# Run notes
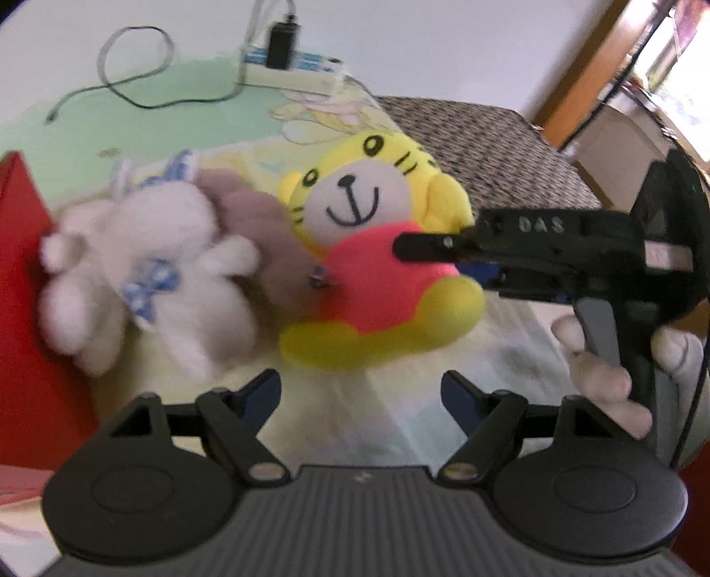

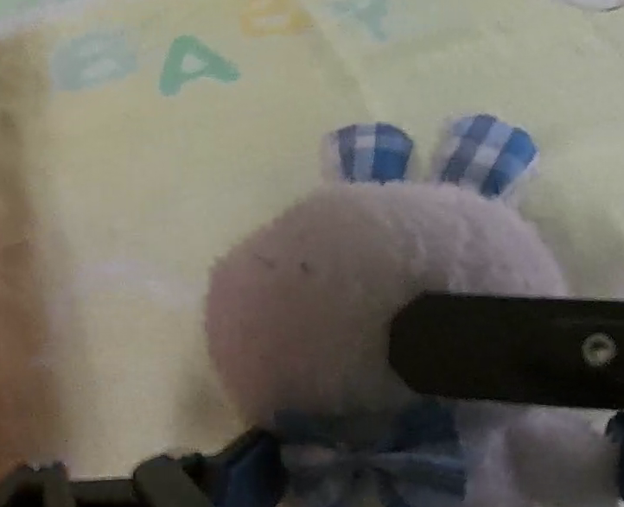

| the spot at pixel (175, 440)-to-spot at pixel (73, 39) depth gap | 91 mm |
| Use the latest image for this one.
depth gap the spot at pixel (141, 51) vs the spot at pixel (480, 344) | 172 mm |
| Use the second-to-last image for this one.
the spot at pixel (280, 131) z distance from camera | 348 mm |
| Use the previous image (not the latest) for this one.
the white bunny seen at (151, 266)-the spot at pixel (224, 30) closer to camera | the white bunny seen at (151, 266) |
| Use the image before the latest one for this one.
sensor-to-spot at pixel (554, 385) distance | 281 mm |
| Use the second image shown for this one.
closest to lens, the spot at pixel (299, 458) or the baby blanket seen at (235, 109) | the spot at pixel (299, 458) |
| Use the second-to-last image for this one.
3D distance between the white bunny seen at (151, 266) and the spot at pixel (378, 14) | 656 mm |
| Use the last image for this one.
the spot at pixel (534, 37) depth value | 302 mm |
